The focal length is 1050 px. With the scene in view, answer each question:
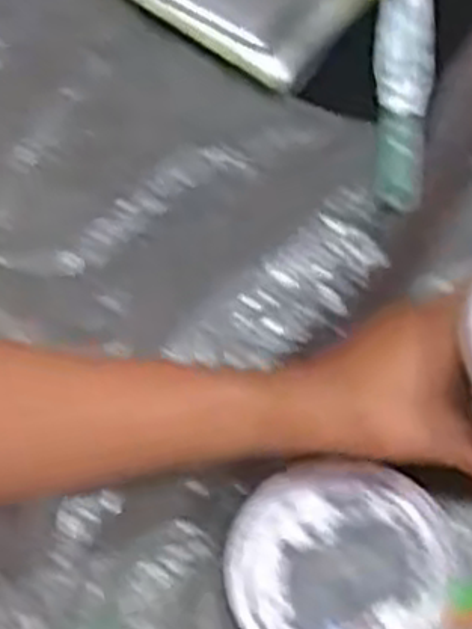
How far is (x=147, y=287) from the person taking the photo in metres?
0.705

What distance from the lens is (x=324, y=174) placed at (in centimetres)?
71.8

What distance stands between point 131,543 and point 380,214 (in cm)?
27.1

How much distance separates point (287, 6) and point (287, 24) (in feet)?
0.046

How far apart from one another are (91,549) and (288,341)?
0.183 metres

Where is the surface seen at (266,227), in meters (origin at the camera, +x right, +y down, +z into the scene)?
(0.021, -0.057, 0.709)

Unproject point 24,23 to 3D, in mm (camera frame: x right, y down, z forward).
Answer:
(-144, -198, 767)

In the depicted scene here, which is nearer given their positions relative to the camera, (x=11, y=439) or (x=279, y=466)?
(x=11, y=439)

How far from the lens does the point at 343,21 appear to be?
2.464 feet

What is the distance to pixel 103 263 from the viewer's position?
0.714 meters

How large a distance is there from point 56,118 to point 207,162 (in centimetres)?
11.0

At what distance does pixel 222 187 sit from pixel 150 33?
13.0cm

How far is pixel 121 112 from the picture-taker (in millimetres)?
754

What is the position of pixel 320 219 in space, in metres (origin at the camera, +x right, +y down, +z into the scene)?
(0.057, -0.062, 0.707)

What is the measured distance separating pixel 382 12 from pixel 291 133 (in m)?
0.110

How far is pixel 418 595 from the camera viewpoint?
0.578 meters

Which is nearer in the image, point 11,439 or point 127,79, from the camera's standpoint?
point 11,439

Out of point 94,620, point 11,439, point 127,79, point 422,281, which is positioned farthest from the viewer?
point 127,79

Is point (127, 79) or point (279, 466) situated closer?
point (279, 466)

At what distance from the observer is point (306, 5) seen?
744mm

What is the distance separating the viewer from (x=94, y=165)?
741 millimetres

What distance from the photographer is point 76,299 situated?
70.4 centimetres

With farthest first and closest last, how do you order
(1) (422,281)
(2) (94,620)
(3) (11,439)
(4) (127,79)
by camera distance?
(4) (127,79) → (1) (422,281) → (2) (94,620) → (3) (11,439)
